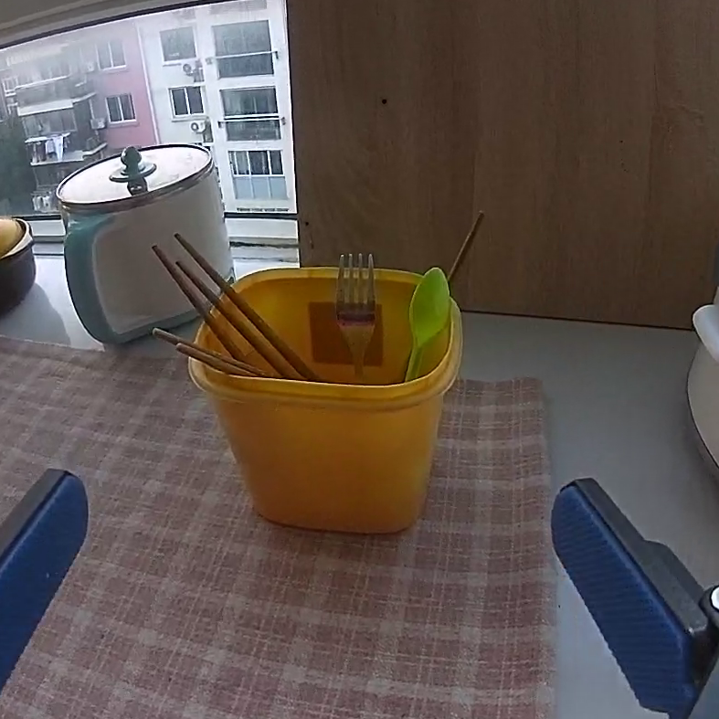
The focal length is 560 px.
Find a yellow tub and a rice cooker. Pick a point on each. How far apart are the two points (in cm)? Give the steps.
Yellow tub: at (333, 453), depth ≈ 29.9 cm
Rice cooker: at (125, 206), depth ≈ 48.6 cm
Offset across the image ≈ 25.2 cm
Depth offset = 48.6 - 29.9 = 18.7 cm
Total distance = sqrt(offset across the image^2 + depth offset^2) = sqrt(25.2^2 + 18.7^2) = 31.4 cm
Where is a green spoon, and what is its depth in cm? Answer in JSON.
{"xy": [429, 309], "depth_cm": 32.6}
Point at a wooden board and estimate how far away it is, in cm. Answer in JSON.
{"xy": [612, 79], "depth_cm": 42.2}
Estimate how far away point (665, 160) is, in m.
0.436
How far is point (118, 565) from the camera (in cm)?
34.2
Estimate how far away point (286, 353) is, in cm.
36.3
